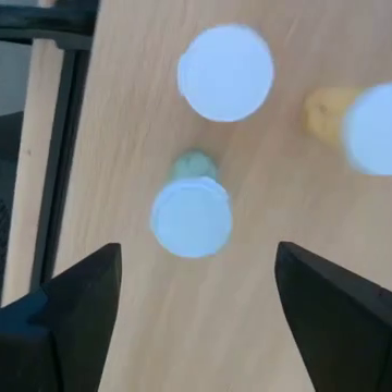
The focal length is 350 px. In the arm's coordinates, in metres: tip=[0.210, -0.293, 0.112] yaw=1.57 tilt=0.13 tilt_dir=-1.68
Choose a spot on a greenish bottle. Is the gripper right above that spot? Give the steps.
Greenish bottle: pixel (193, 213)
Where the gripper would land: (202, 246)
Offset right in the image ≈ -0.003 m
Offset up in the image ≈ 0.011 m
Image right, in the arm's axes = (cos(yaw), sin(yaw)) = (cos(1.57), sin(1.57)) = (0.001, 1.000)
Image up, in the arm's axes = (-sin(yaw), cos(yaw)) = (-1.000, 0.001)
Move = offset right * image right + offset up * image up = -0.003 * (0.001, 1.000) + 0.011 * (-1.000, 0.001) = (-0.011, -0.003) m
New position = tip + move = (0.210, -0.293) + (-0.011, -0.003) = (0.199, -0.296) m
Length of the move = sqrt((-0.011)^2 + (-0.003)^2) = 0.011 m
Lined up (within 0.02 m)? 0.011 < 0.02, so yes
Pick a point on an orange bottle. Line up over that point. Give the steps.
Orange bottle: pixel (376, 127)
Where the gripper would land: (202, 246)
Offset right in the image ≈ 0.049 m
Offset up in the image ≈ 0.039 m
Image right, in the arm's axes = (cos(yaw), sin(yaw)) = (cos(1.57), sin(1.57)) = (0.001, 1.000)
Image up, in the arm's axes = (-sin(yaw), cos(yaw)) = (-1.000, 0.001)
Move = offset right * image right + offset up * image up = 0.049 * (0.001, 1.000) + 0.039 * (-1.000, 0.001) = (-0.039, 0.049) m
New position = tip + move = (0.210, -0.293) + (-0.039, 0.049) = (0.171, -0.244) m
Length of the move = sqrt((-0.039)^2 + 0.049^2) = 0.063 m
Already lined up (within 0.02 m)? 0.063 >= 0.02, so no
